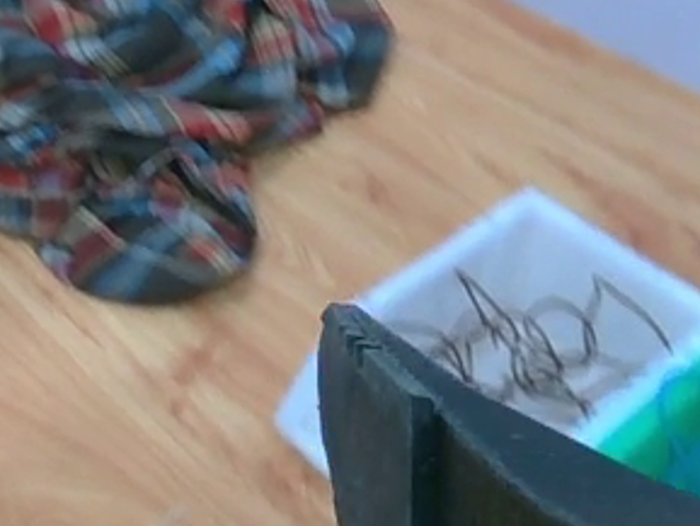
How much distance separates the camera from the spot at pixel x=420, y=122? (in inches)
around 29.1 inches
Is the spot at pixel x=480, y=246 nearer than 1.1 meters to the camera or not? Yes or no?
yes
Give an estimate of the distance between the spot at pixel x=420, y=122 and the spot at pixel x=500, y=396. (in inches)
around 9.4 inches
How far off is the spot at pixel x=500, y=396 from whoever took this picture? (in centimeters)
around 56.9 centimeters
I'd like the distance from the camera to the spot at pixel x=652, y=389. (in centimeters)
around 49.5 centimeters
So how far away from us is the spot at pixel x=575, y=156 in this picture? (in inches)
around 28.5 inches
